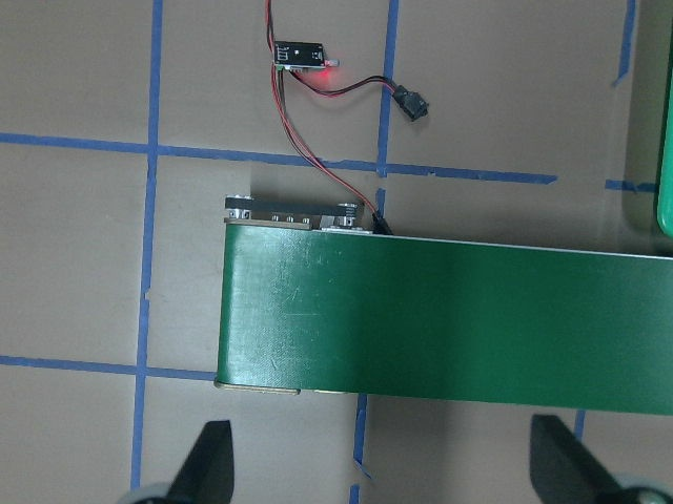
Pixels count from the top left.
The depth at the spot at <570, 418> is fifty-four centimetres.
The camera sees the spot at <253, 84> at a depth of fifty-one centimetres.
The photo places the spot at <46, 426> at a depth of fifty-four centimetres.
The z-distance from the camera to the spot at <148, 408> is fifty-four centimetres.
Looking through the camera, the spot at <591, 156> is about fifty-two centimetres away.
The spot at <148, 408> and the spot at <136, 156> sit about twenty-seven centimetres from each other.
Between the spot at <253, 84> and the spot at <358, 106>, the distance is eleven centimetres.
